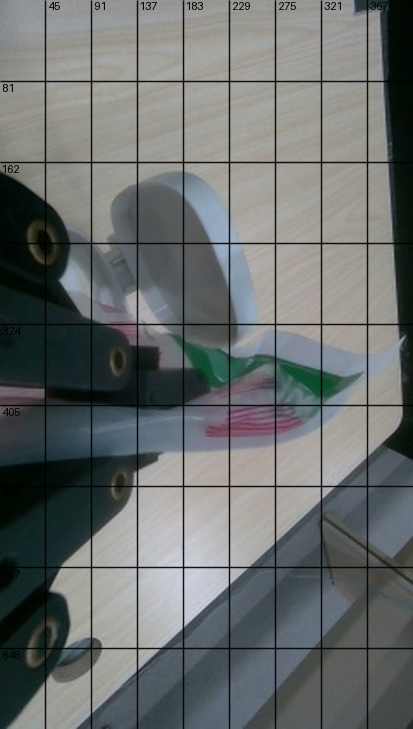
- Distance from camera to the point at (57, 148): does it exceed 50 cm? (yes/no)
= no
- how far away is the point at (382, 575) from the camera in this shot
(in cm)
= 144.5
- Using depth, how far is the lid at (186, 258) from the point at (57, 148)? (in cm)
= 16.8
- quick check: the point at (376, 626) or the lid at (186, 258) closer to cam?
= lid at (186, 258)
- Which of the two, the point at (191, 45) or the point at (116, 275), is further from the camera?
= point at (191, 45)
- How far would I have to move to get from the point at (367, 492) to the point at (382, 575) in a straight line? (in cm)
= 45.7
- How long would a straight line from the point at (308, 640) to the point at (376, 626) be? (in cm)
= 80.3
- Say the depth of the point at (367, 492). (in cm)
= 184.8
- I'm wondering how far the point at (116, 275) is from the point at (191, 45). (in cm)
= 21.3
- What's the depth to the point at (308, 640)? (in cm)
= 193.7
